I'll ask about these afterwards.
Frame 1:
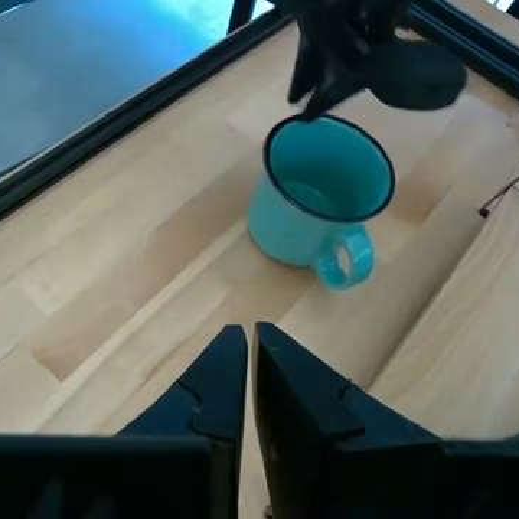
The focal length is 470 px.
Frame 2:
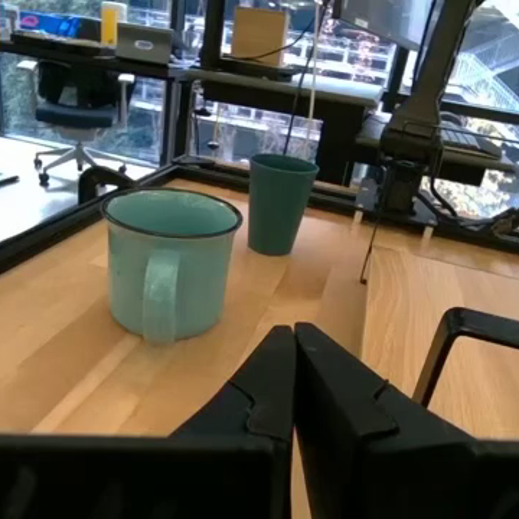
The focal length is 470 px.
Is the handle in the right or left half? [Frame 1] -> right
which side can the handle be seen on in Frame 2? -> left
